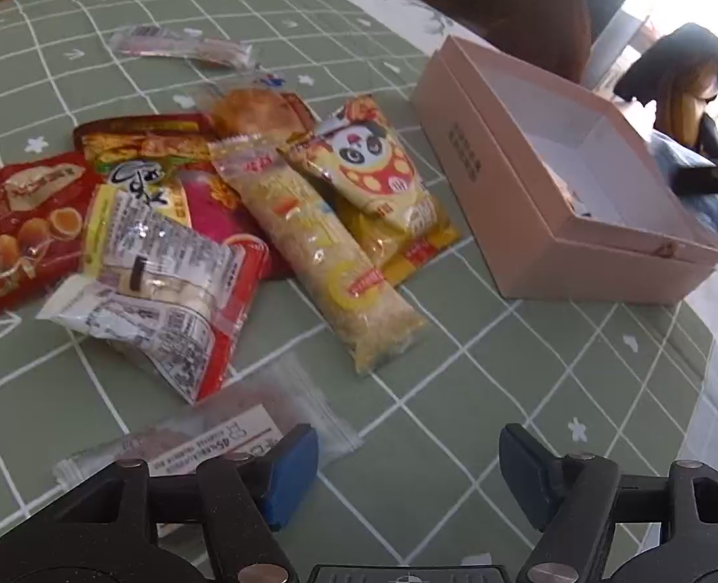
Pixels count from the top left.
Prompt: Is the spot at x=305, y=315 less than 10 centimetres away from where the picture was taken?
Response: No.

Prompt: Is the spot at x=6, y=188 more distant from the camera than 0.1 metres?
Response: Yes.

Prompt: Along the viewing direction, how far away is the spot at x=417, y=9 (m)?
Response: 0.541 metres.

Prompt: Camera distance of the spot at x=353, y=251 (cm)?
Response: 21.7 centimetres.

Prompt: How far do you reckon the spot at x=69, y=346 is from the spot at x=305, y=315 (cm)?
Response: 10.4 centimetres.

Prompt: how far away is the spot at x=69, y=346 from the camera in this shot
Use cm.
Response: 17.0 centimetres.

